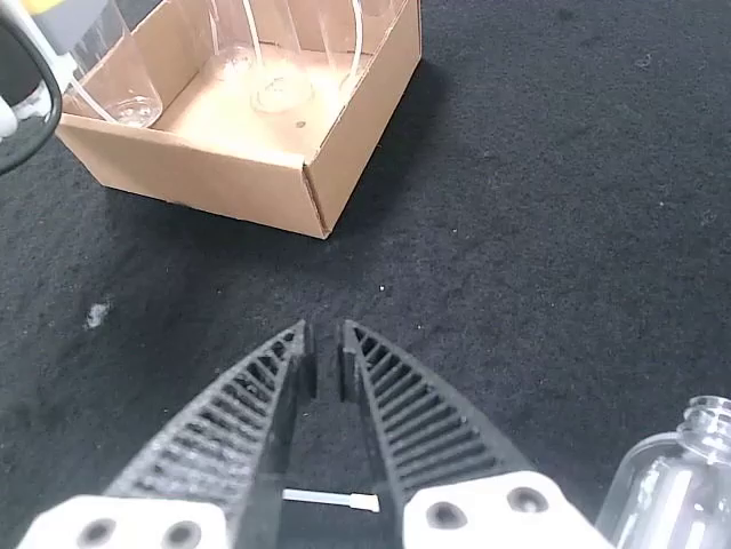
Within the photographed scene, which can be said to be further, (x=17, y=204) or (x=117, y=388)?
(x=17, y=204)

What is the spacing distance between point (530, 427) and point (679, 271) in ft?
0.309

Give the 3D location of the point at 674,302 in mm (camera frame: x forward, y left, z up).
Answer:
(212, -128, -14)

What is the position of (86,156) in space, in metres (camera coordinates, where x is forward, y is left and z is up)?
(0.287, 0.150, 0.062)

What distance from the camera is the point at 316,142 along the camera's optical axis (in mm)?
306

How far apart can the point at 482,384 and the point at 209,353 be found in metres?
0.121

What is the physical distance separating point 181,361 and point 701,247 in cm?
23.4

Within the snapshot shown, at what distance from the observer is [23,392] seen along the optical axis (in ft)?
0.795

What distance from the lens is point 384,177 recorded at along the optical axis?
0.279 meters

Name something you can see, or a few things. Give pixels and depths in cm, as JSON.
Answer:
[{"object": "tube", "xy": [331, 500], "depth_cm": 19.2}, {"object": "uncapped bottle", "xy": [674, 475], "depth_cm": 14.8}]

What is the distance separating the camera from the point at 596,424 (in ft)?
0.627

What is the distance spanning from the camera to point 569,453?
0.614ft

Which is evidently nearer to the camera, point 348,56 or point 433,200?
point 433,200

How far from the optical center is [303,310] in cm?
24.0

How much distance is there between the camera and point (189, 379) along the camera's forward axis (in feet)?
0.759

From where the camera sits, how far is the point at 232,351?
0.771 ft

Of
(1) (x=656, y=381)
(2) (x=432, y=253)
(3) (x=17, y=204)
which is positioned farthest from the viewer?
(3) (x=17, y=204)

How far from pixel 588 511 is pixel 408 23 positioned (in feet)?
0.853
